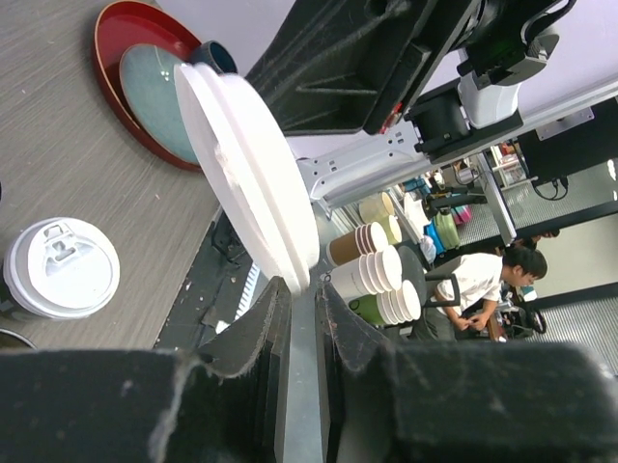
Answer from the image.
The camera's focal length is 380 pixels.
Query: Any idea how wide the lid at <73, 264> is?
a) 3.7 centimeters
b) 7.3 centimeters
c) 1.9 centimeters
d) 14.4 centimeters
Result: b
